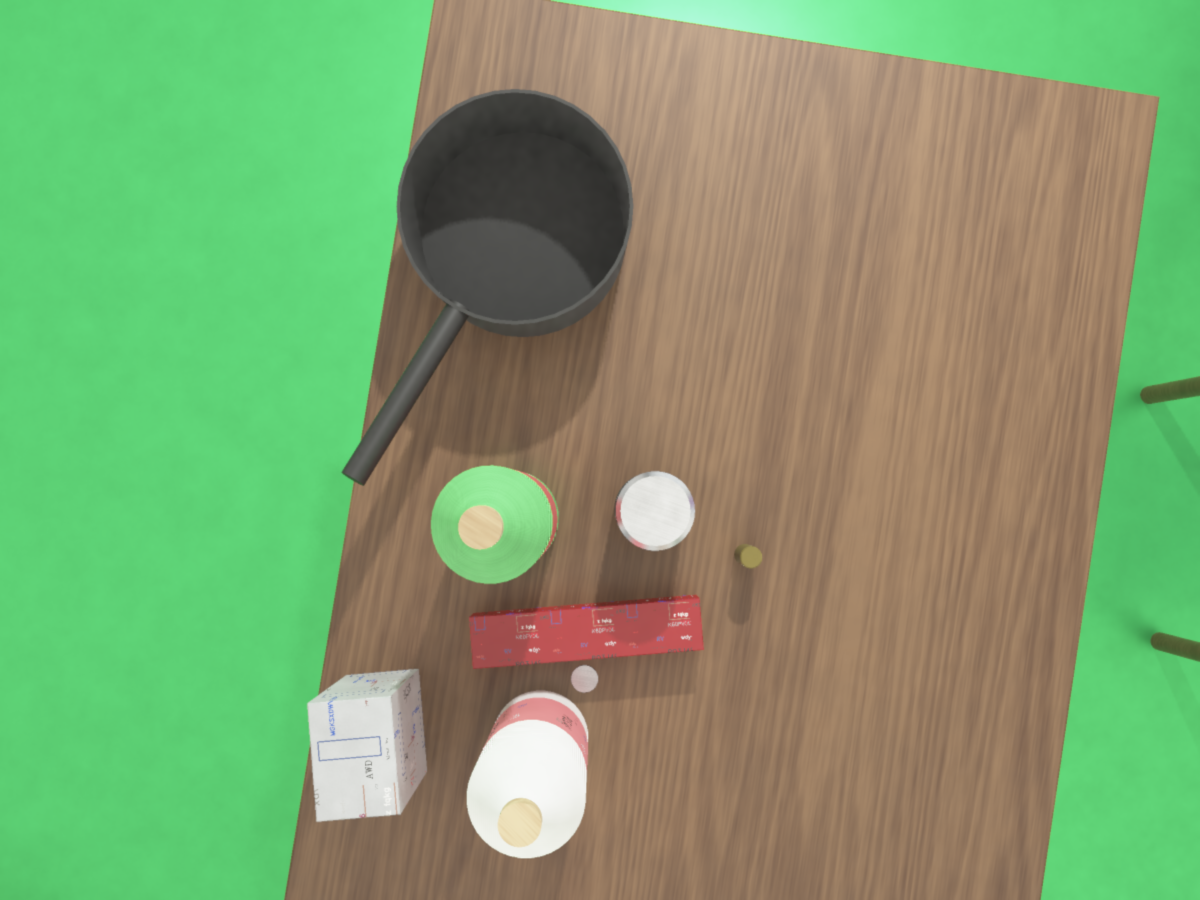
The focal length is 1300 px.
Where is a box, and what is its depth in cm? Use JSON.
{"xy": [367, 745], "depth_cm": 103.6}
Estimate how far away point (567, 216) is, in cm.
120.8
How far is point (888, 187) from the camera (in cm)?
121.2
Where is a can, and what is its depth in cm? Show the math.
Pixel: (654, 510)
Edges: (637, 476), (672, 546)
Span in pixels = sqrt((672 - 637)^2 + (546 - 476)^2) = 78 px
Physical span: about 6.5 cm
Distance = focal length * physical span / span in pixels = 1300 * 6.5 / 78 = 108.3 cm
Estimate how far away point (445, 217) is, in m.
1.208
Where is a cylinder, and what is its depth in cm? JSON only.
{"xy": [748, 556], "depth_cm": 114.9}
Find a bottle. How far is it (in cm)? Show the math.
Pixel: (493, 523)
Edges: (448, 566), (535, 478)
Span in pixels = sqrt((535 - 448)^2 + (566 - 478)^2) = 124 px
Physical span: about 9.1 cm
Distance = focal length * physical span / span in pixels = 1300 * 9.1 / 124 = 95.4 cm
